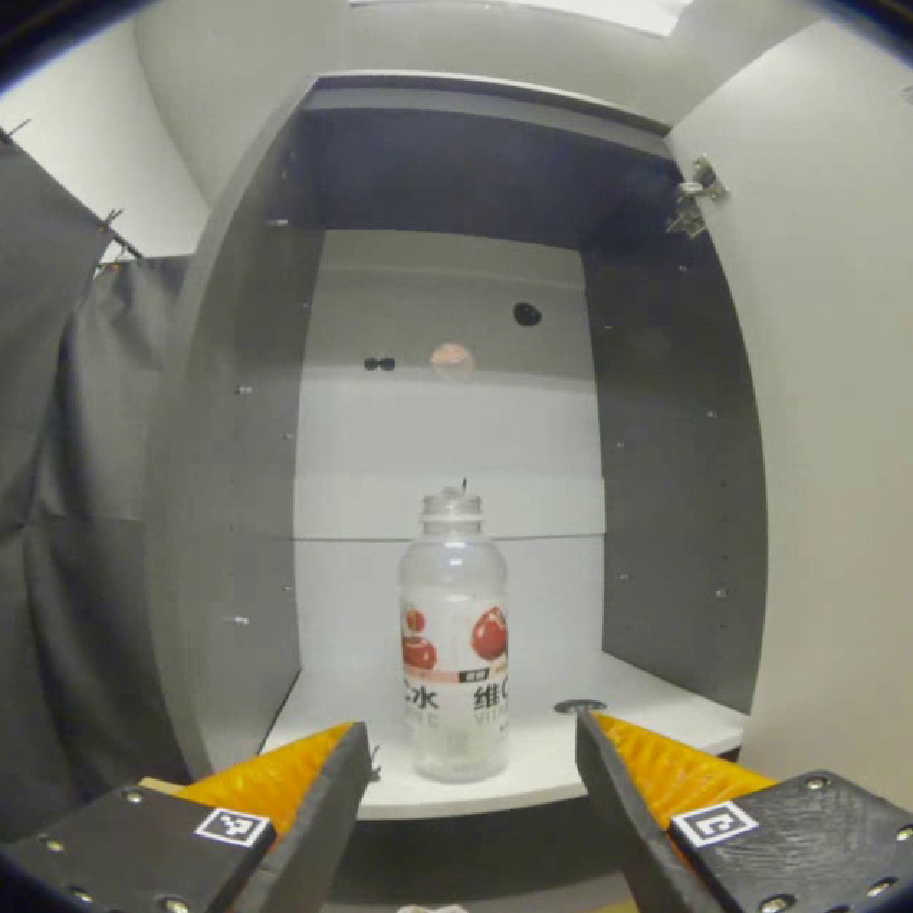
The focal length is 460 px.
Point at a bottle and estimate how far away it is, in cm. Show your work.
Location: (455, 624)
Edge pixels: (401, 634), (506, 634)
Size in the image = 506 - 401 = 105 px
Real size ≈ 6.0 cm
Distance = focal length * real size / size in the image = 460 * 6.0 / 105 = 26.3 cm
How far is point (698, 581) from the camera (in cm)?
35.0
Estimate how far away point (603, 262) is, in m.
0.507
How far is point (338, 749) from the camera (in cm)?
12.2
